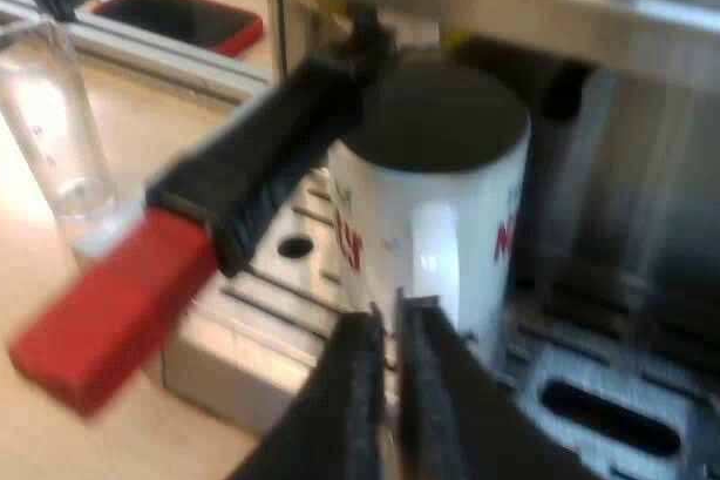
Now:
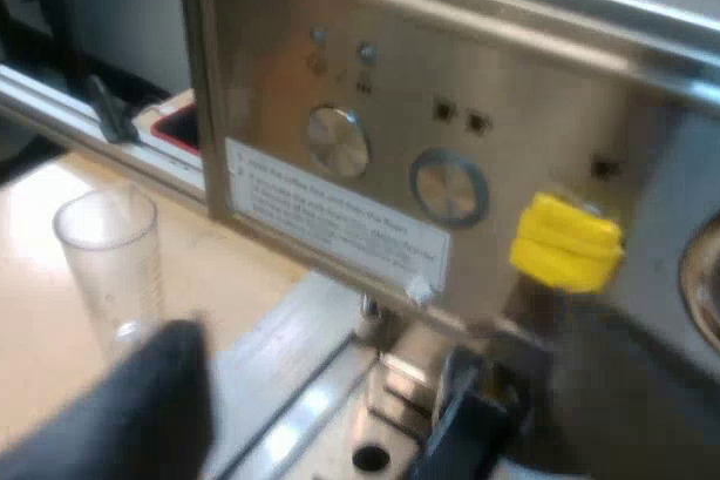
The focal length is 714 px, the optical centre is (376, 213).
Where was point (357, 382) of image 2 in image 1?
hidden
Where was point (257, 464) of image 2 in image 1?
hidden
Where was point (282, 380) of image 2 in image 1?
hidden
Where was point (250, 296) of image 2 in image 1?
hidden
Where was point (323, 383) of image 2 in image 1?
hidden
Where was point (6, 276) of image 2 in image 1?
out of view
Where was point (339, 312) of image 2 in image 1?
hidden
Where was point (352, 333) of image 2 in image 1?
hidden
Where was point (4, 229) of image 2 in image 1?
out of view
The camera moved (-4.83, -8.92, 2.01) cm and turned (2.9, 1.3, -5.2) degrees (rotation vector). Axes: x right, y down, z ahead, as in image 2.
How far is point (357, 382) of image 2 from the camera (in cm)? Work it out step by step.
Same point in image 1: hidden, so can't triangulate
Depth by eye ≈ 38.7 cm
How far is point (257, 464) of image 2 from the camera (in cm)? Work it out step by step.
Same point in image 1: hidden, so can't triangulate
Depth by eye ≈ 34.8 cm
